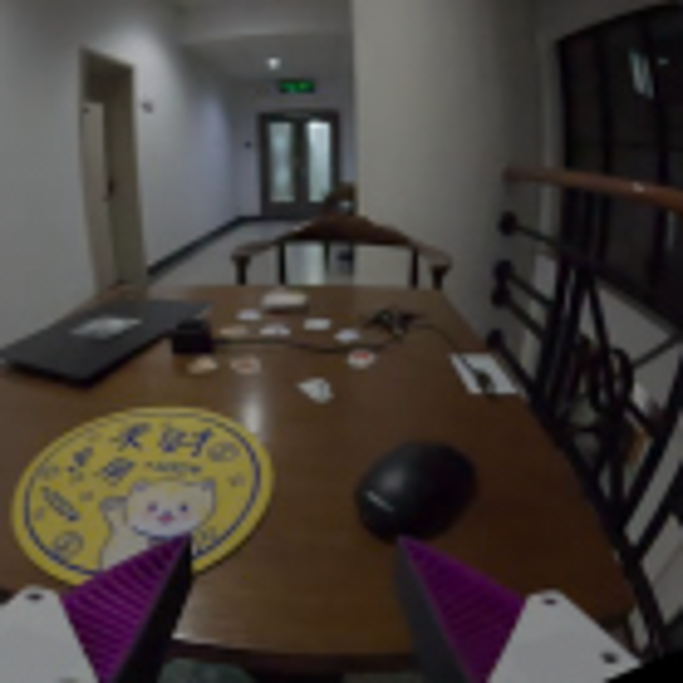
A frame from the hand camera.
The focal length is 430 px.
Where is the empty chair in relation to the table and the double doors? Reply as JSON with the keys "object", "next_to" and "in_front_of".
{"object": "chair", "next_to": "far end of the table", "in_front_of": "double doors"}
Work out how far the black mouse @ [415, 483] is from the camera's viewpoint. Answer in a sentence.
From the lens, the black mouse @ [415, 483] is about 27.2 centimeters away.
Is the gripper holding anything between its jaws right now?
No, the gripper's jaws are open and not holding anything.
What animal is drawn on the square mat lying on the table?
The mat is round; it shows a cartoon cat.
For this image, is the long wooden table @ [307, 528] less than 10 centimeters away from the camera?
No.
